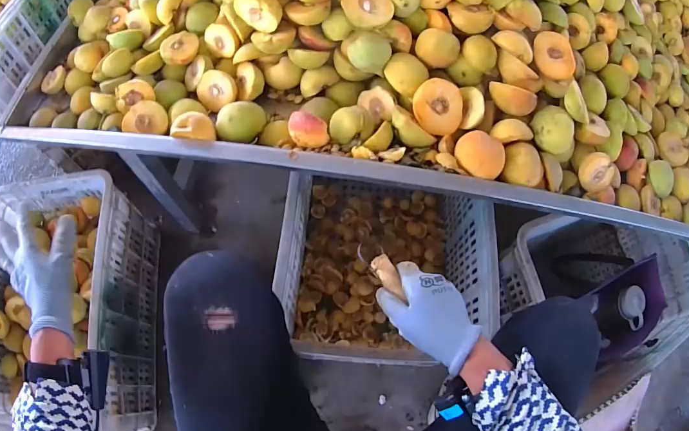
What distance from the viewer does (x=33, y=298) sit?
1.011 ft

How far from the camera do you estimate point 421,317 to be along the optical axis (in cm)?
38.4

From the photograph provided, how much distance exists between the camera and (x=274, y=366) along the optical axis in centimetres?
41.7

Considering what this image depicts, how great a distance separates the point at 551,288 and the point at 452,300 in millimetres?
511

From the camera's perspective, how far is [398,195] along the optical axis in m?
0.917

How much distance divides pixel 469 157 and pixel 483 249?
217mm

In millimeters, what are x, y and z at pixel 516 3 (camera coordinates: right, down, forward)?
(247, -278, 445)

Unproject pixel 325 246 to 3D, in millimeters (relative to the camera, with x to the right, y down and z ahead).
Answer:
(-42, 66, 859)

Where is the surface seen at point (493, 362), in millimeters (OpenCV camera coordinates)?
(150, 139, 348)

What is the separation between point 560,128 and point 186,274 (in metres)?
0.498

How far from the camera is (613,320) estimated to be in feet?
2.243

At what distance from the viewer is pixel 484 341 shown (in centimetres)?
35.7

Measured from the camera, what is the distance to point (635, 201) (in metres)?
0.502

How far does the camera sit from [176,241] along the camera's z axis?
2.848 feet

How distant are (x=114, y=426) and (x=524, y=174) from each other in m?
0.756

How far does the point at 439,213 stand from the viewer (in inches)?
34.72

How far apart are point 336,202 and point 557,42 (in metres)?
0.585
